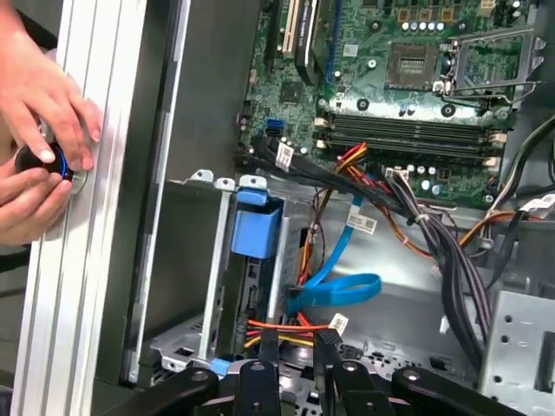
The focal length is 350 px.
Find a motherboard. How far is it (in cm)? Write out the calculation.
Location: (421, 80)
Edges: (252, 59), (516, 109)
Apparent size = sqrt((516 - 252)^2 + (109 - 59)^2) = 269 px
Actual size ≈ 25.0 cm
Distance = focal length * actual size / apparent size = 350 * 25.0 / 269 = 32.5 cm
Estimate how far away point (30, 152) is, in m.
0.40
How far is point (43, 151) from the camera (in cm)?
37.7
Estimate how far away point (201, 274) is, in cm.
32.4
